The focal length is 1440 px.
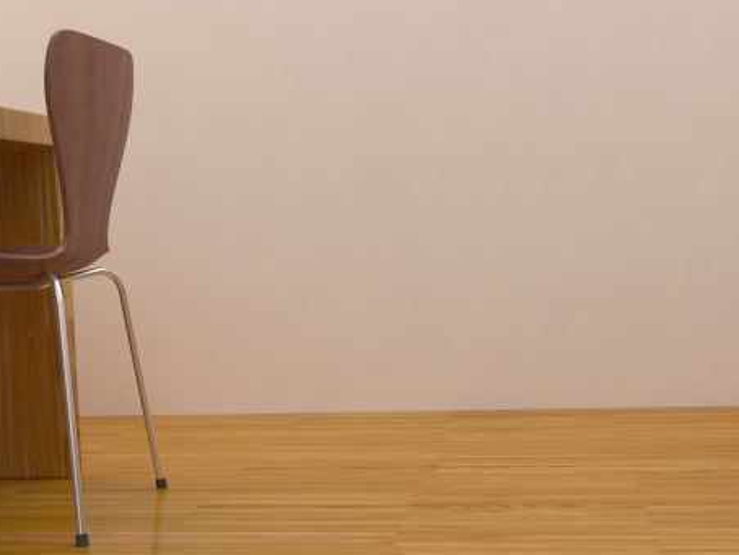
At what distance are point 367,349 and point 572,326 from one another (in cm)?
43

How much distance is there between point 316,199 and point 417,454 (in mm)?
763

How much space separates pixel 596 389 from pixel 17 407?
4.08 feet

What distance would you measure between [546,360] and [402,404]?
314 mm

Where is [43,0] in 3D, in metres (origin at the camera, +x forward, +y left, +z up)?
(3.14, 0.72, 0.61)

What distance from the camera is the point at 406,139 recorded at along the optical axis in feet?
10.0

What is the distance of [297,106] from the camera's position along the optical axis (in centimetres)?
309

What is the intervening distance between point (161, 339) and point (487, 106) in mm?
860

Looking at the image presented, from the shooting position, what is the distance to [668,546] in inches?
71.0

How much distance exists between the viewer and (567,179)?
3028mm

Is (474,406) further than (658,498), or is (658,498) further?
(474,406)

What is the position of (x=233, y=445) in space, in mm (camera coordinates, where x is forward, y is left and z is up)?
(2699, 256, -316)

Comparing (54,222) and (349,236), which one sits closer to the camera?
(54,222)

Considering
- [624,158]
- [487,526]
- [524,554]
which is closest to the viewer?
[524,554]

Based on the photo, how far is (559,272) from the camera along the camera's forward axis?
3.04 metres

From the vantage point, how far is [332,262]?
3.09 meters

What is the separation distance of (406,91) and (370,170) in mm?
179

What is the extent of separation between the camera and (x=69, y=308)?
2400 mm

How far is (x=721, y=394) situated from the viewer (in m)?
3.01

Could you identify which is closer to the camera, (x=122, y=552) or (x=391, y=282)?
(x=122, y=552)

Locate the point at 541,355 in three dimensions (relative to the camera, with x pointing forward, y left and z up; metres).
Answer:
(3.05, -0.36, -0.16)

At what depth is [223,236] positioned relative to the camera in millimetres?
3118

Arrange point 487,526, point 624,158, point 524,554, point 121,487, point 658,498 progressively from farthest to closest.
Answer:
1. point 624,158
2. point 121,487
3. point 658,498
4. point 487,526
5. point 524,554
